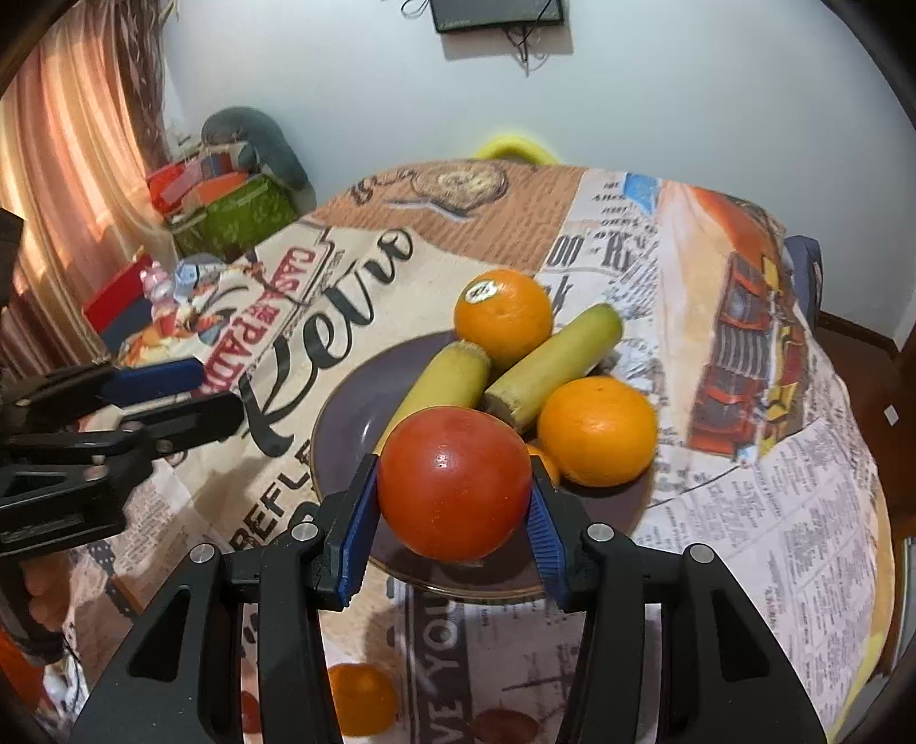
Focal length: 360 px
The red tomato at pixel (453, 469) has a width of 4.5 cm.
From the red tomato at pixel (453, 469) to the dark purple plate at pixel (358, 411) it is 13.7 cm.
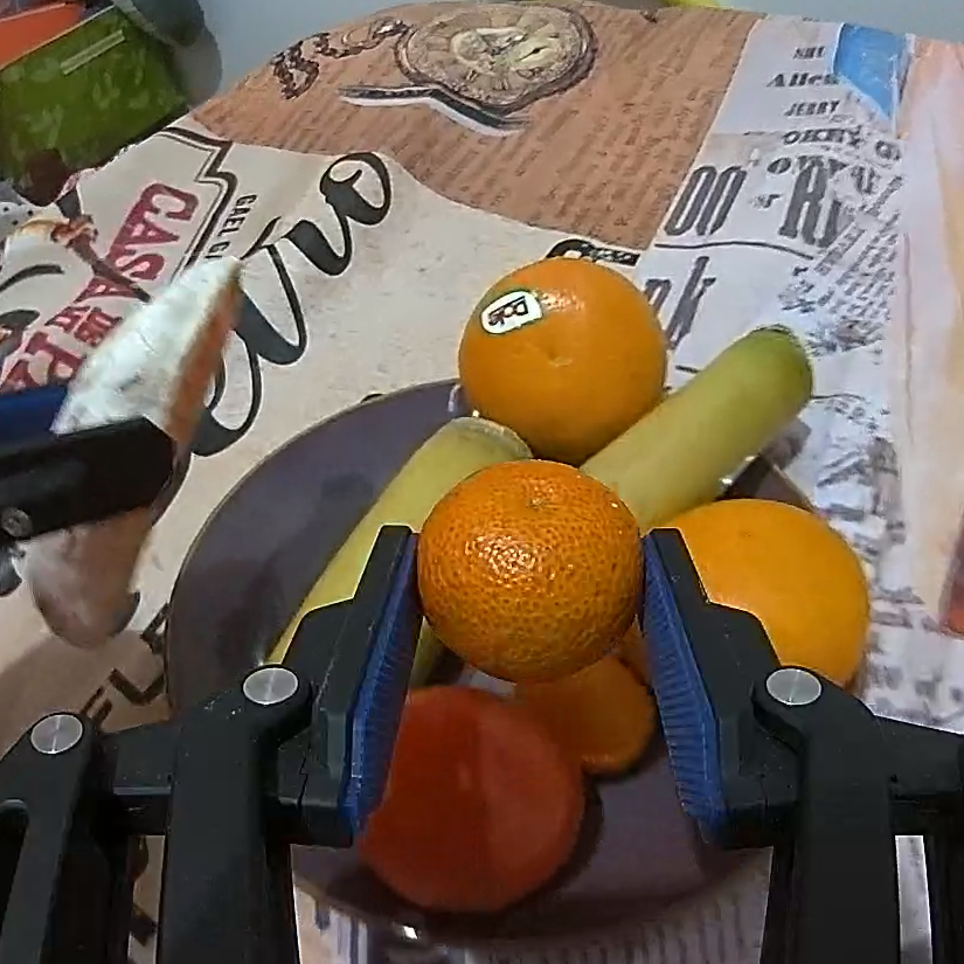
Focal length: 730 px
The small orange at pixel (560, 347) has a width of 6.0 cm.
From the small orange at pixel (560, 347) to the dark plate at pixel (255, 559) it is 11.4 cm.
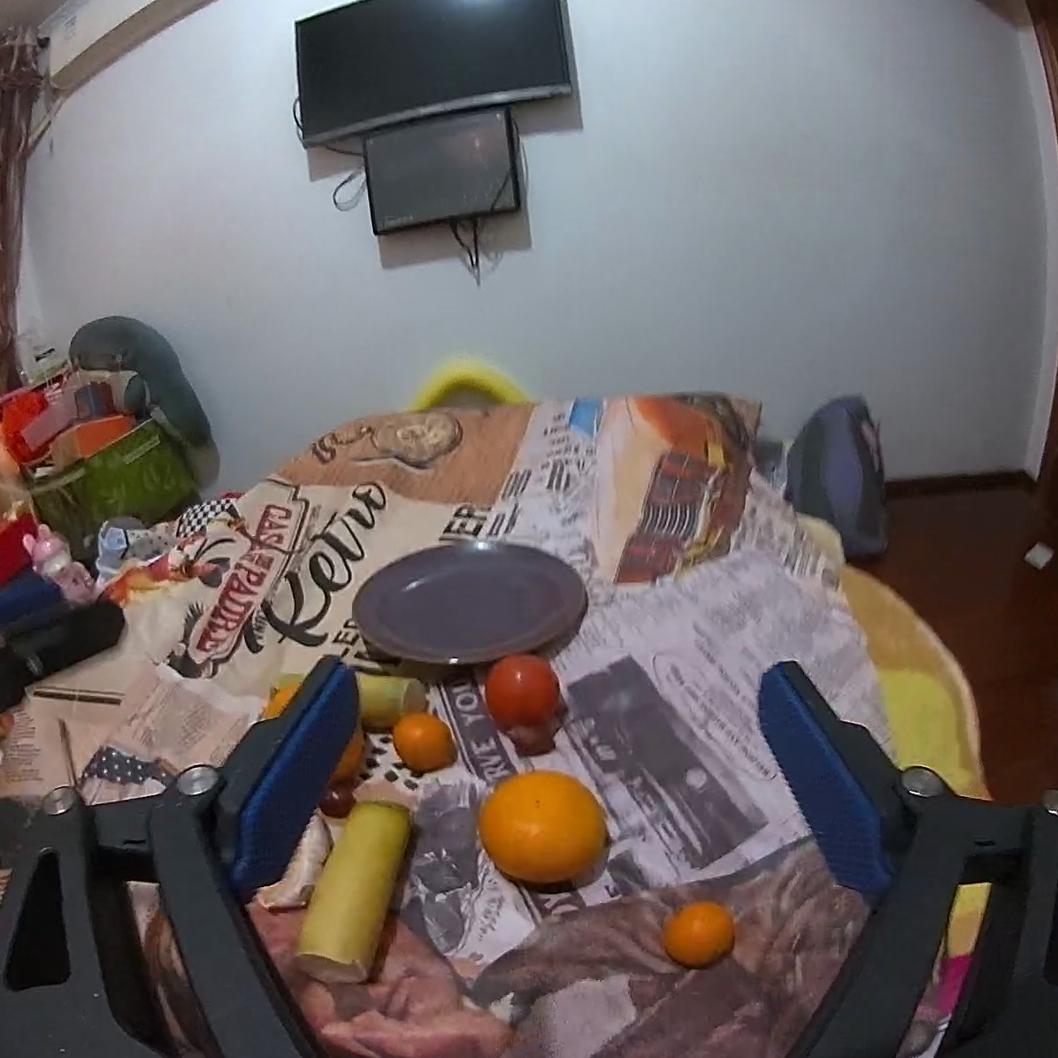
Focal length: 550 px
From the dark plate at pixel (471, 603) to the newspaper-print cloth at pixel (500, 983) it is 31.9 cm.
